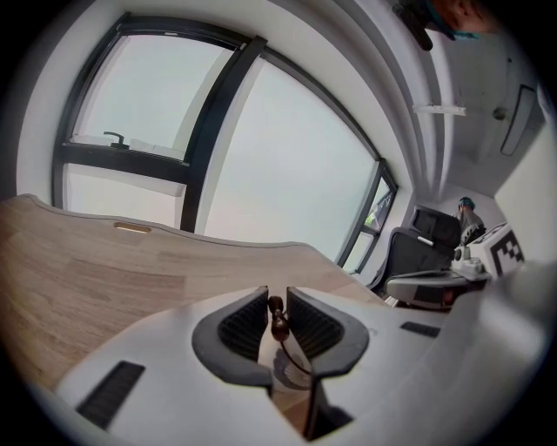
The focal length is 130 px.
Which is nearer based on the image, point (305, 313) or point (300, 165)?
point (305, 313)

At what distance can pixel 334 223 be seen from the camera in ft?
4.24

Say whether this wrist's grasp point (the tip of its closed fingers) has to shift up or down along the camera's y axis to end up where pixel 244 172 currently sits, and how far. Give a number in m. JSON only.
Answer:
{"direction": "up", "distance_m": 0.346}

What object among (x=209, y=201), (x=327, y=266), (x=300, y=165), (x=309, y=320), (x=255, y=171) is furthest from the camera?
(x=300, y=165)

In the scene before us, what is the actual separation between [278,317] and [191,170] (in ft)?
2.19

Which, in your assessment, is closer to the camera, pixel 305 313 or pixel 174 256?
pixel 305 313

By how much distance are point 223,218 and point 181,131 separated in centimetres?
53.3

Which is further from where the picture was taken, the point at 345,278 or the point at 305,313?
the point at 345,278

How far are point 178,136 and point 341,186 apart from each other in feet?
4.24

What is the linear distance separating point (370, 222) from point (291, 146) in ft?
6.41

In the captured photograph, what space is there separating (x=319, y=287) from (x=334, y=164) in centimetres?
104.6

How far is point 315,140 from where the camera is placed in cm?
86.4

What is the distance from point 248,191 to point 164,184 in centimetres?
47.0

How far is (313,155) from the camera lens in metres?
0.90

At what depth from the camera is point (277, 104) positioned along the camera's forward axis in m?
0.66

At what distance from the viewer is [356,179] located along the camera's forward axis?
4.057ft

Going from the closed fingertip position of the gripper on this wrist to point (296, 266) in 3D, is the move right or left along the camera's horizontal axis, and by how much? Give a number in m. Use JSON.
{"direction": "right", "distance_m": 0.048}

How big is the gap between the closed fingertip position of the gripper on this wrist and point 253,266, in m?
0.22

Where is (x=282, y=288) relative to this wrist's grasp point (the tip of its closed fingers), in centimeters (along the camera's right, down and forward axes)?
(0.1, 9.3, 16.2)

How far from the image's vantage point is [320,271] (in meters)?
0.41

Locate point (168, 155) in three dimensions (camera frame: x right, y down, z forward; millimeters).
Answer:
(-553, -339, 505)

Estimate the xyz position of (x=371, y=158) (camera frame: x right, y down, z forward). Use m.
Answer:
(1.080, -0.742, 1.257)

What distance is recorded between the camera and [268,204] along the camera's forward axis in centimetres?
87.8

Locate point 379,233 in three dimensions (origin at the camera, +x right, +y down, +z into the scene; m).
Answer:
(1.709, 0.175, 1.890)

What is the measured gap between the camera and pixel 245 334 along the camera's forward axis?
62 mm

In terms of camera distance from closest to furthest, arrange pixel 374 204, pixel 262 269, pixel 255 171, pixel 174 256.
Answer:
pixel 174 256, pixel 262 269, pixel 255 171, pixel 374 204

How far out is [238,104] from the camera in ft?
1.86
